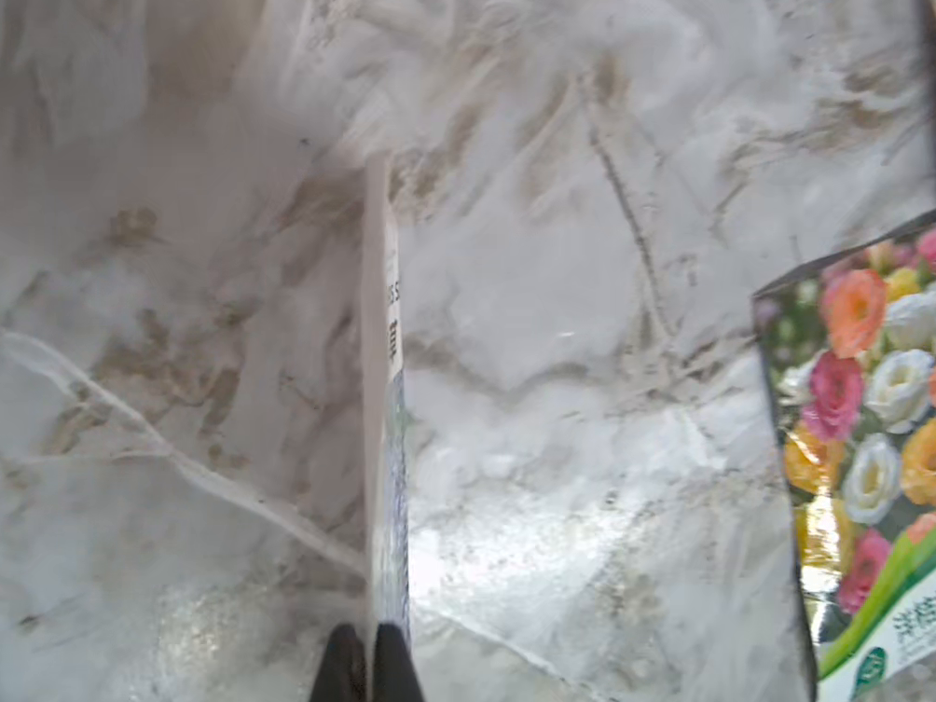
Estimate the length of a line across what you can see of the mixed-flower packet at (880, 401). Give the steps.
Physical size ≈ 17.4 cm
Opposite edges: (857, 249), (919, 658)
Size in pixels = √((919 − 857)² + (658 − 249)²) = 414 px
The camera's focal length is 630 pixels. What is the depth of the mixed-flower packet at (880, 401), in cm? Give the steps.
Distance from the camera = focal length × physical size / size in pixels = 630 × 17.4 / 414 = 26.5 cm
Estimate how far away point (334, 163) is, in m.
0.181
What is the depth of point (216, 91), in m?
0.171
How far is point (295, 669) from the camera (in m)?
0.194
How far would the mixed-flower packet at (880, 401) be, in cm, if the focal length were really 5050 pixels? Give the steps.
Distance from the camera = focal length × physical size / size in pixels = 5050 × 17.4 / 414 = 212.2 cm
